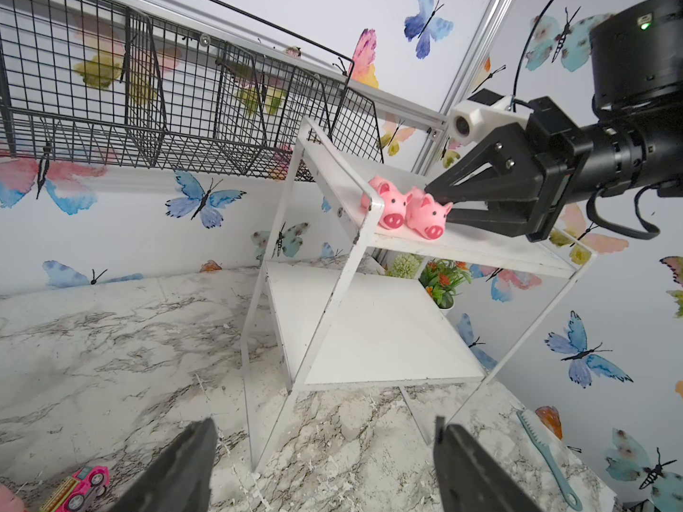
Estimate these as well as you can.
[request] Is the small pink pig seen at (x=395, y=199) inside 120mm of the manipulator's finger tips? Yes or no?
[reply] no
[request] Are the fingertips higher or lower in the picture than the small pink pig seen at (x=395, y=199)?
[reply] lower
